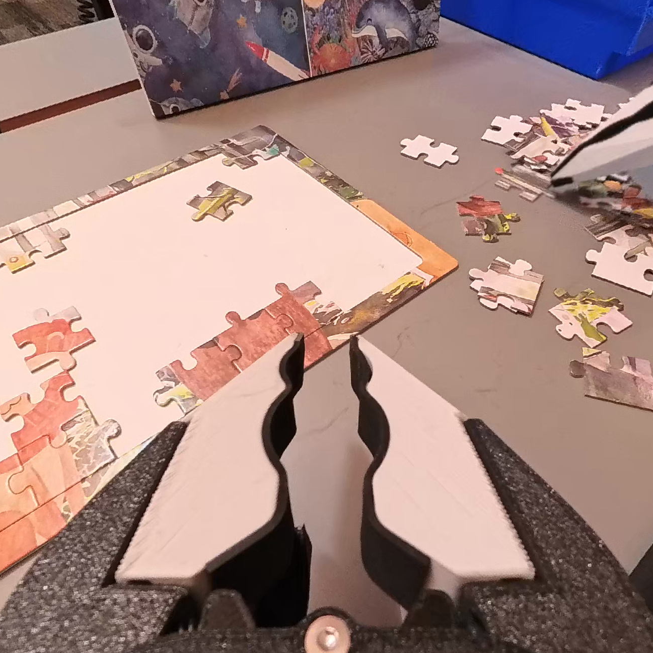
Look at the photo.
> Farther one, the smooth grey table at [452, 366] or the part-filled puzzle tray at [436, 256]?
the part-filled puzzle tray
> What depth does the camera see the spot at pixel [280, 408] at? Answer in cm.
~9.8 cm
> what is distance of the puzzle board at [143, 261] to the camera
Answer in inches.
~10.4 in
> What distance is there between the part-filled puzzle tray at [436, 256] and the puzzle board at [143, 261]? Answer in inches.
~7.2 in
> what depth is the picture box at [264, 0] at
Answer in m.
~0.370 m
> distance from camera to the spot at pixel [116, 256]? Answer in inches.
~10.5 in
